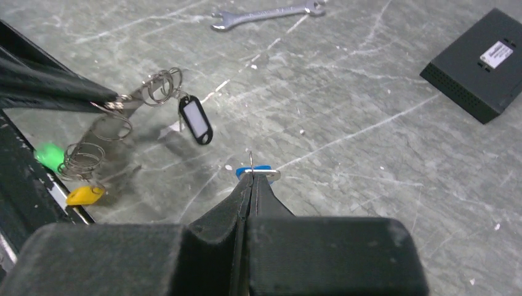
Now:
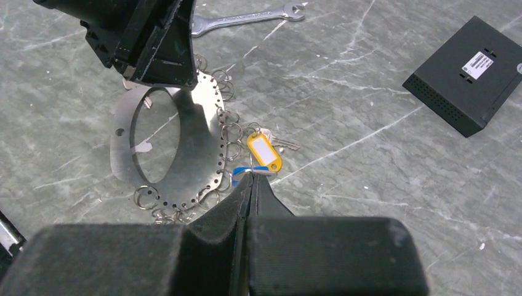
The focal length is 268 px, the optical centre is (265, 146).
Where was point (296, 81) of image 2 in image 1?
[316, 70]
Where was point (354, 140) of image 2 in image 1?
[371, 125]
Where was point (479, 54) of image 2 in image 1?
[498, 44]
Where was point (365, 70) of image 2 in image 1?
[383, 60]
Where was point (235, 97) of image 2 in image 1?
[260, 83]
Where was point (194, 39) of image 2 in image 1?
[223, 33]
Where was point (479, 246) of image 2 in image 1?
[494, 227]
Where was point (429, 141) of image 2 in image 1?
[445, 127]
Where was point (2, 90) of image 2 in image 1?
hidden
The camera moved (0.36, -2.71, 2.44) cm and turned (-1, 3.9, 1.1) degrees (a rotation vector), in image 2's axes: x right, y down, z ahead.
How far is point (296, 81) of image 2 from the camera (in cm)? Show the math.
In image 1: (316, 70)
Lens distortion: small
Without the rotation = (316, 70) rotated by (1, -3.9, -1.1) degrees = (296, 65)
Shift in y = 65 − 81 = -16 px
Pixels from centre = 65 − 146 = -81 px
Depth = (focal length × move down − pixels from centre × move ahead) ÷ shift = (268 × (-2.71) − (-81) × 2.44) ÷ (-16) = (-726.28 − (-197.64)) ÷ (-16) = -528.64 ÷ (-16) = 33.0 cm
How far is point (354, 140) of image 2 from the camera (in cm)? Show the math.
In image 1: (371, 125)
Lens distortion: small
Without the rotation = (371, 125) rotated by (1, -3.9, -1.1) degrees = (350, 119)
Shift in y = 119 − 140 = -21 px
Pixels from centre = 119 − 146 = -27 px
Depth = (focal length × move down − pixels from centre × move ahead) ÷ shift = (268 × (-2.71) − (-27) × 2.44) ÷ (-21) = (-726.28 − (-65.88)) ÷ (-21) = -660.4 ÷ (-21) = 31.4 cm
